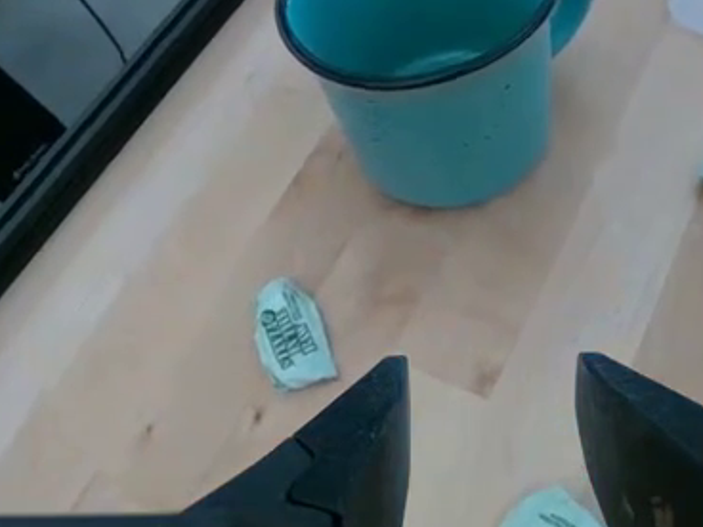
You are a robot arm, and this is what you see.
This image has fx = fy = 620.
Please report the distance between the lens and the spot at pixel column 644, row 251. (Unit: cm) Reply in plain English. Approximately 25.6 centimetres.
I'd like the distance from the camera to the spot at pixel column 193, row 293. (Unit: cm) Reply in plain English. Around 31.2 centimetres.
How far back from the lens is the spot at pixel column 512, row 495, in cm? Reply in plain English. 22.7 centimetres, roughly.
